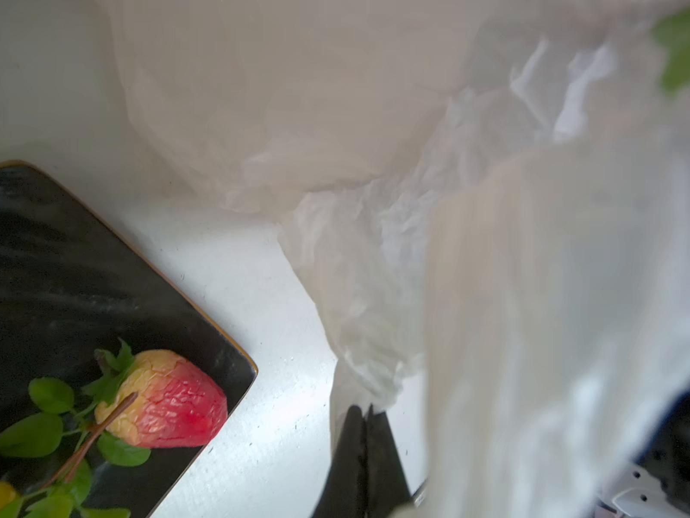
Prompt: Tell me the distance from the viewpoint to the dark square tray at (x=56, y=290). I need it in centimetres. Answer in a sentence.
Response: The dark square tray at (x=56, y=290) has a depth from the camera of 17.6 cm.

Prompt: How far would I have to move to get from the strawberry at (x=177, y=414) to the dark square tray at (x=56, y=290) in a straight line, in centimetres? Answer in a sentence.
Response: The dark square tray at (x=56, y=290) lies at a distance from the strawberry at (x=177, y=414) of about 10.2 cm.

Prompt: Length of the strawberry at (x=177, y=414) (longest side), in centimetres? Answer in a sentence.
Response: The real-world length of the strawberry at (x=177, y=414) comes to approximately 6.8 cm.

